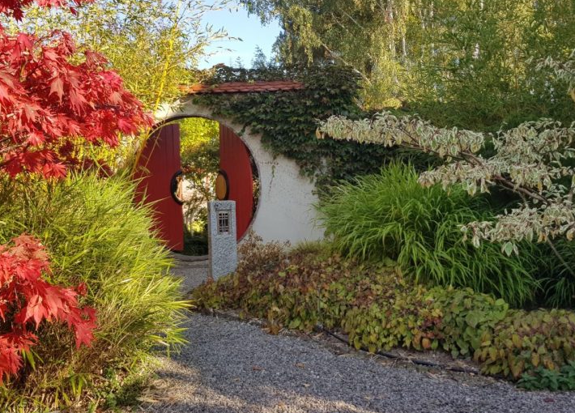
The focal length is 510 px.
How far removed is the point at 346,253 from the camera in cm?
482

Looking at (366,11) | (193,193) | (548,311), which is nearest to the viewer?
(548,311)

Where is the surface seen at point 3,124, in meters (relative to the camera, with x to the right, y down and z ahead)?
(-1.30, -0.38, 2.33)

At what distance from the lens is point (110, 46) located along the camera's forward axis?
216 inches

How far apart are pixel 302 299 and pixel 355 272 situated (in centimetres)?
55

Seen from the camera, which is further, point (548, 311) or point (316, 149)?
point (316, 149)

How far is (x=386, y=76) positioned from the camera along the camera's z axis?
40.3 feet

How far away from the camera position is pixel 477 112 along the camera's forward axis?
514cm

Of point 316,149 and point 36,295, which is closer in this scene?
point 36,295

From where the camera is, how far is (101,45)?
5.59 m

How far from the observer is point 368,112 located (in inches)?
269

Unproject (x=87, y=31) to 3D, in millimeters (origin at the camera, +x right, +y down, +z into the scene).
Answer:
(-2186, -1912, 5555)

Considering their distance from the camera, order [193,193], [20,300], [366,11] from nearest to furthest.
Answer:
[20,300] → [193,193] → [366,11]

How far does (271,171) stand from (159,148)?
1.73 metres

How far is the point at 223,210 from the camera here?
518cm

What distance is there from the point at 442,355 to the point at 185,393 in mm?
1722

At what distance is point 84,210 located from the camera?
9.82 ft

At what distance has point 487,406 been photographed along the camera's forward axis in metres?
2.70

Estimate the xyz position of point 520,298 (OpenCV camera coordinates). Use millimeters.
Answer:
(1908, 753, 4219)

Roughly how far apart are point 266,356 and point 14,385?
59.9 inches

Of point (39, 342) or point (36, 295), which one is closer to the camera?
point (36, 295)

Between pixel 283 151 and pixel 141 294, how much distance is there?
418 centimetres

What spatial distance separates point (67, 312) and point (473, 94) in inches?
169
